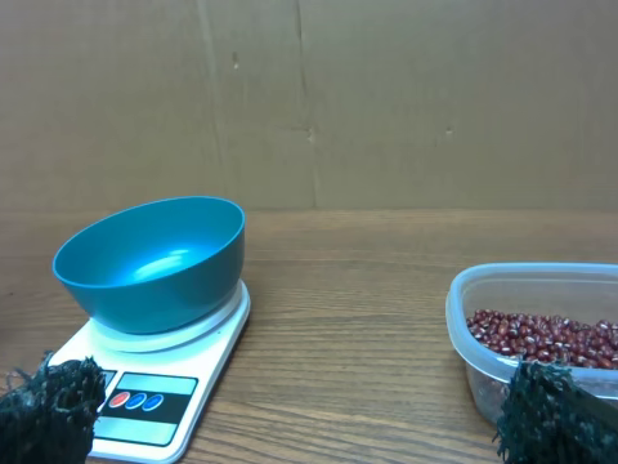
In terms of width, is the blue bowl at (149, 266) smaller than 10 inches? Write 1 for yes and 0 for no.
1
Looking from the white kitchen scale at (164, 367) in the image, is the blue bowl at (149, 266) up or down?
Up
